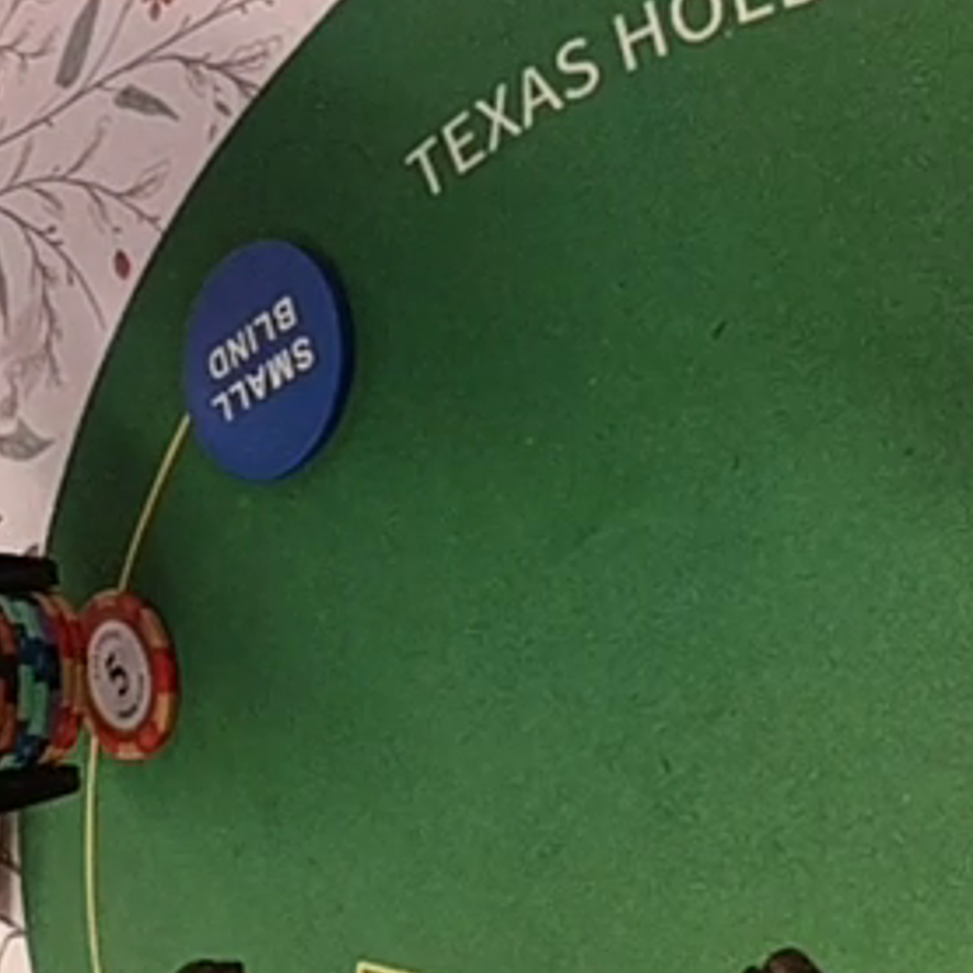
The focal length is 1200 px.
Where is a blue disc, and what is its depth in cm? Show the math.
Position in the image: (271, 330)
Opposite edges: (267, 243), (267, 481)
Size in pixels = 481 − 243 = 238 px
True size ≈ 4.8 cm
Depth = focal length × true size / size in pixels = 1200 × 4.8 / 238 = 24.2 cm
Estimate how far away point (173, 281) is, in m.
0.262
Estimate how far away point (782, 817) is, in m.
0.167
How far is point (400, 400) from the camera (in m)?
0.217
